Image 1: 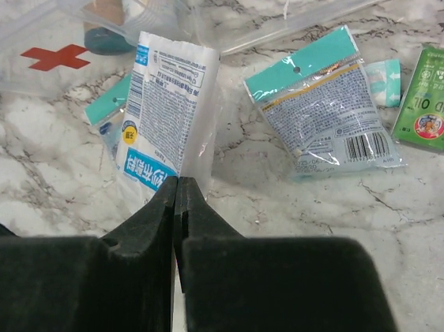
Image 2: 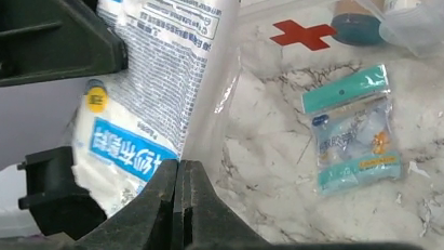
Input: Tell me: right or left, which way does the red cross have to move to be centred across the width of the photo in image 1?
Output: Right.
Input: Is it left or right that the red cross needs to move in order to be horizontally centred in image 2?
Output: Left.
